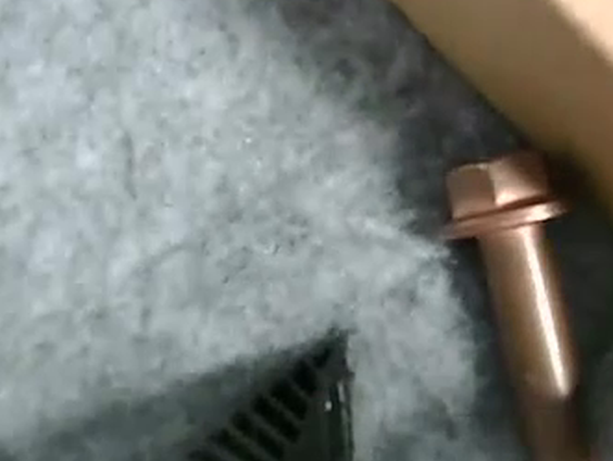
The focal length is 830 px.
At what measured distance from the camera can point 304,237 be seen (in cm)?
11.4

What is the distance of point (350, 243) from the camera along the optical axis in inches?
4.48

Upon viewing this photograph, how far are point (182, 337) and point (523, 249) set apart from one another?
1.83 inches

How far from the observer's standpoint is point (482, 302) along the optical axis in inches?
4.43

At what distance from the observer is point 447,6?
0.10 m

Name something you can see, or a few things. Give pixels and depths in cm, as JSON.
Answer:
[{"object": "cardboard box", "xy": [602, 73], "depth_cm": 8.0}, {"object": "grey desk", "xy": [86, 73], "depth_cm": 11.7}]

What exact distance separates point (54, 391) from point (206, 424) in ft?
0.07

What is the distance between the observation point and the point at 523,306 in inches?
4.11

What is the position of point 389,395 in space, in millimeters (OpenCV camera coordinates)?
(11, 22, 111)

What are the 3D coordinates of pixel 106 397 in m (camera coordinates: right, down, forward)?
(-0.026, 0.022, 0.113)

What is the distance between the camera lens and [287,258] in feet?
0.37

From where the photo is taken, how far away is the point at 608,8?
3.00 inches

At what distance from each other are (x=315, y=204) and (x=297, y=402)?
0.03 m

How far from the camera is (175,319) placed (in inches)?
4.47
